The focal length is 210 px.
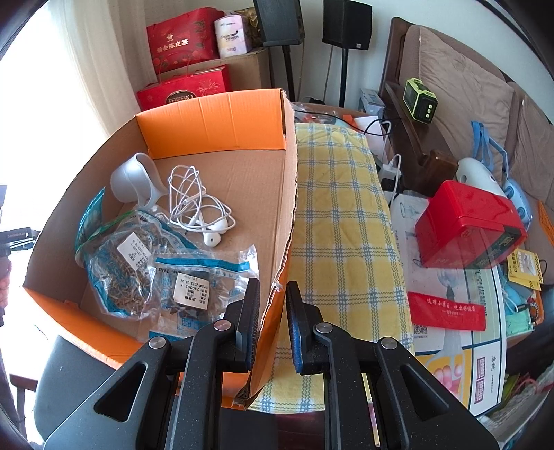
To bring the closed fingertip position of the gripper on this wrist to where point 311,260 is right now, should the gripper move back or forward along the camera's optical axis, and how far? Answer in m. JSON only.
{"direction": "forward", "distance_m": 0.066}

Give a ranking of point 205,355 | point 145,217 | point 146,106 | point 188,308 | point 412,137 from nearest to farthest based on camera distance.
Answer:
point 205,355 < point 188,308 < point 145,217 < point 412,137 < point 146,106

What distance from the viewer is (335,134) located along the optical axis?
0.32 meters

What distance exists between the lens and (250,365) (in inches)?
2.60

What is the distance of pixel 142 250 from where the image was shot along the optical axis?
0.18 metres

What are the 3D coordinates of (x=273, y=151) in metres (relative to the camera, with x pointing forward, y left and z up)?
(0.288, -0.002, 0.111)

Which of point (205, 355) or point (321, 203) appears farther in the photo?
point (321, 203)

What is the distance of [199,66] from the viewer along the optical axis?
0.52 metres

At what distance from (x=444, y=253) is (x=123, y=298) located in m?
0.39

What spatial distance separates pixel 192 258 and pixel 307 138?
0.25m

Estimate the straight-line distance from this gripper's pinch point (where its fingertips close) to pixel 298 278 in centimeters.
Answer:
6.2

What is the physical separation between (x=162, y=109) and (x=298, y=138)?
0.21 meters

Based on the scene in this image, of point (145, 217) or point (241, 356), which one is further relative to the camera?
point (145, 217)

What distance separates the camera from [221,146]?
290mm

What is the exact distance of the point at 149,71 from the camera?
505 mm

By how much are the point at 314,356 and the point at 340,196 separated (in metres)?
0.20

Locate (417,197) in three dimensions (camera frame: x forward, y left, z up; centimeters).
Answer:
(33.9, -28.1, 6.3)

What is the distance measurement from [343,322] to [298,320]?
0.10 meters

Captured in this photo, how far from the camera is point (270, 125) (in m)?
0.26

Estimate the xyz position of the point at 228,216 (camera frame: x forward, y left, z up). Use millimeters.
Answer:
(223, 46, 15)

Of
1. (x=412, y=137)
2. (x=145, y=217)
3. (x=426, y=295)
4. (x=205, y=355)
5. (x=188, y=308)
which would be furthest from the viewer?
(x=412, y=137)

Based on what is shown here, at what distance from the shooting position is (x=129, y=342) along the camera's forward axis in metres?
0.14

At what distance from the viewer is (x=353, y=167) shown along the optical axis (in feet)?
0.87

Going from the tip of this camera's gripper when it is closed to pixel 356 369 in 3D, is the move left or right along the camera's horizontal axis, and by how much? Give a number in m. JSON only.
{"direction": "right", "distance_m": 0.027}

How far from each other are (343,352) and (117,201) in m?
0.31

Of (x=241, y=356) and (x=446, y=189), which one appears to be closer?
(x=241, y=356)

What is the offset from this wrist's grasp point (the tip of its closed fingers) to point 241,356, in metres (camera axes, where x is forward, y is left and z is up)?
(-0.062, 0.012, -0.009)
